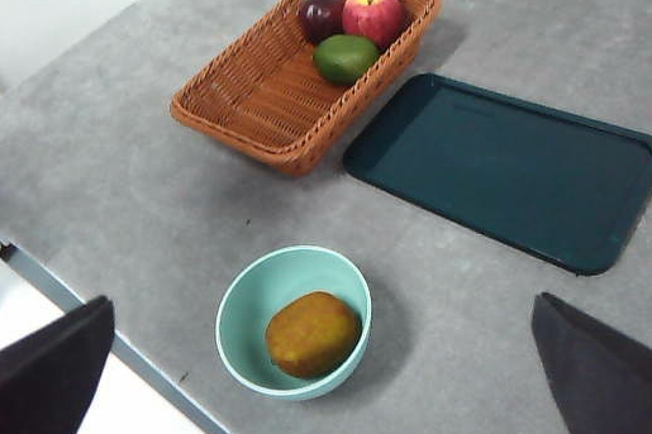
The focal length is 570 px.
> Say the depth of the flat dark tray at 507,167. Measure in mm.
537 mm
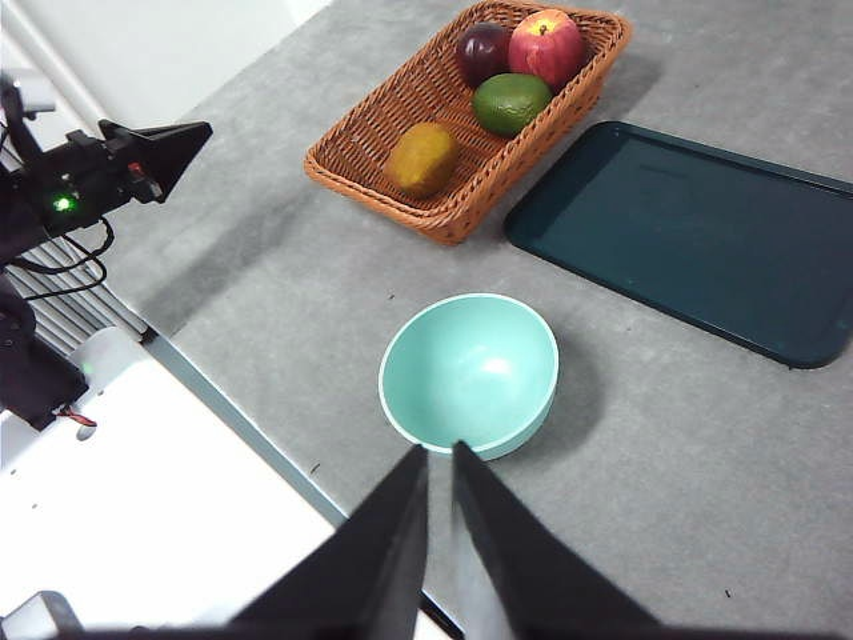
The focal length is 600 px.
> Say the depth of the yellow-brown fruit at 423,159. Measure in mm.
523 mm
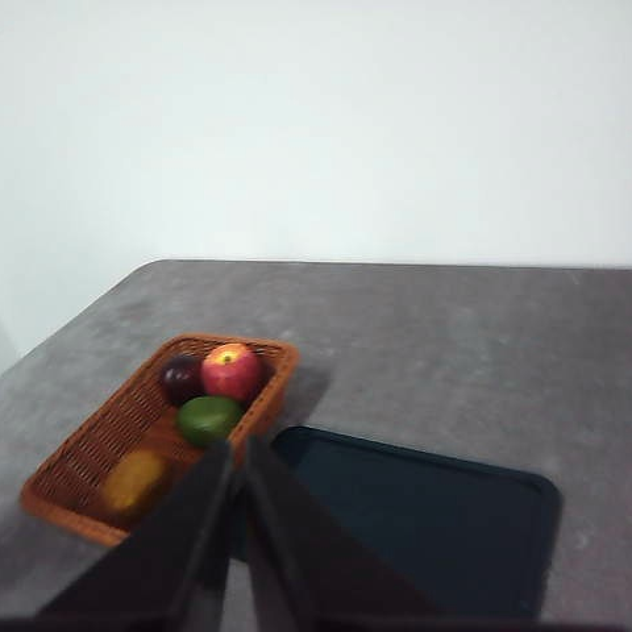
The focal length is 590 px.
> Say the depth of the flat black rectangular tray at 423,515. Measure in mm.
505 mm
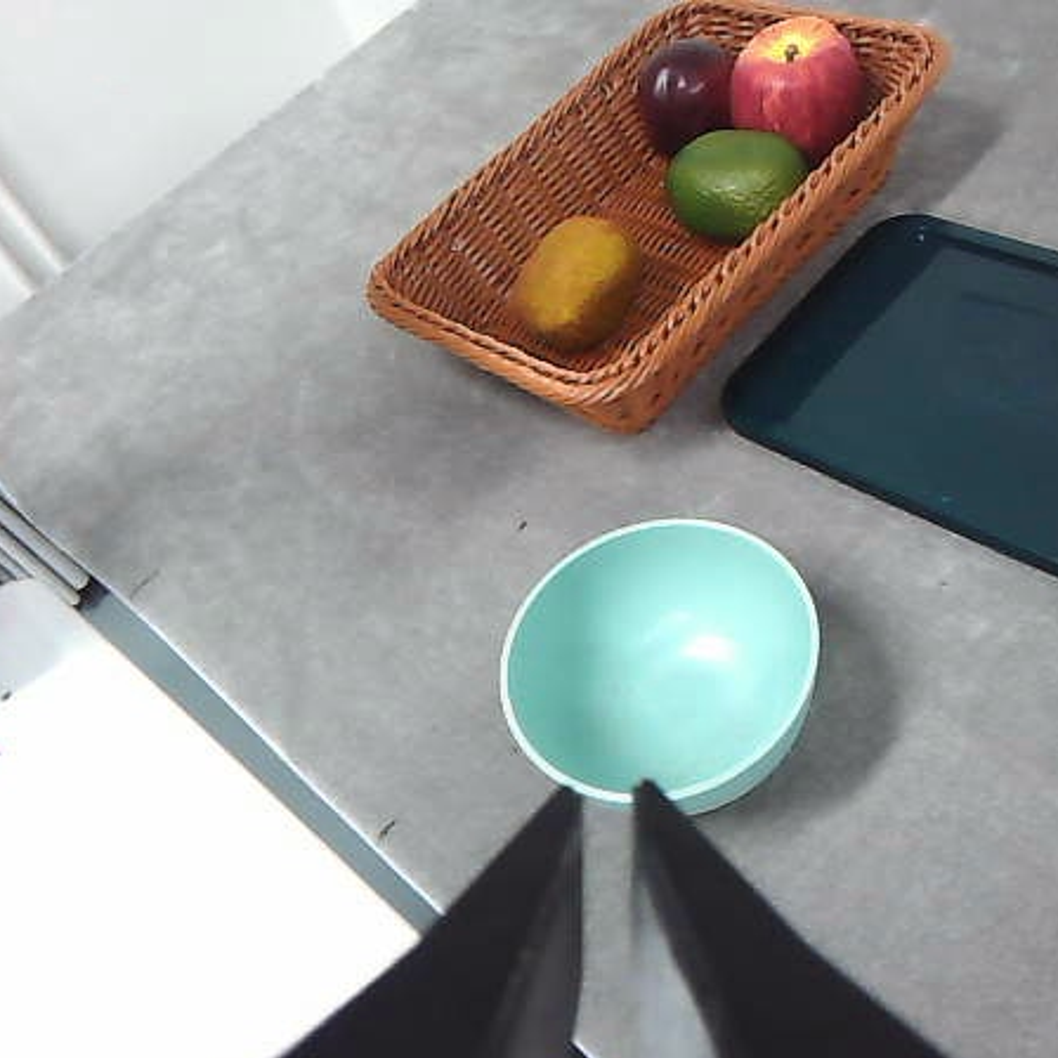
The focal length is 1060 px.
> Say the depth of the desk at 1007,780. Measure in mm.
382 mm
